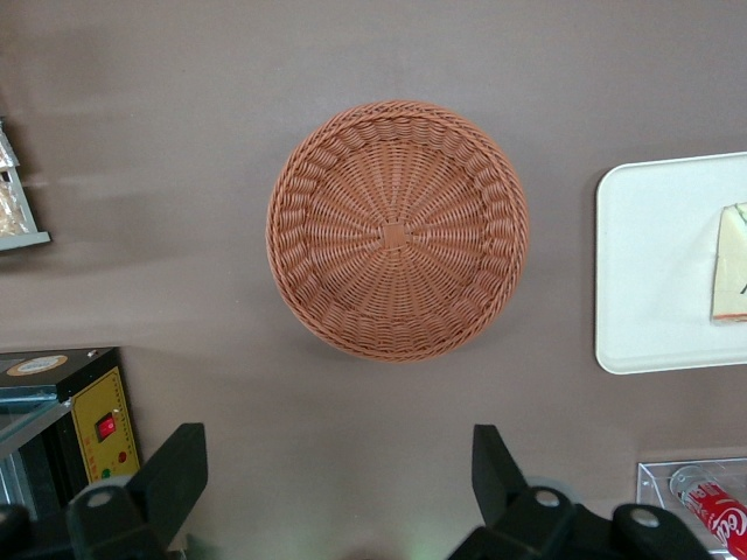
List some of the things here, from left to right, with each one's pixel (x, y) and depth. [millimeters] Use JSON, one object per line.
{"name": "black and yellow machine", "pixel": [67, 422], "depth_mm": 503}
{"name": "round wicker basket", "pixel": [397, 230], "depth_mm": 544}
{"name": "white rectangular tray", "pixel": [657, 222], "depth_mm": 546}
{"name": "clear plastic container", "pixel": [658, 484], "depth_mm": 627}
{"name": "red soda bottle", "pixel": [720, 513], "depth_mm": 552}

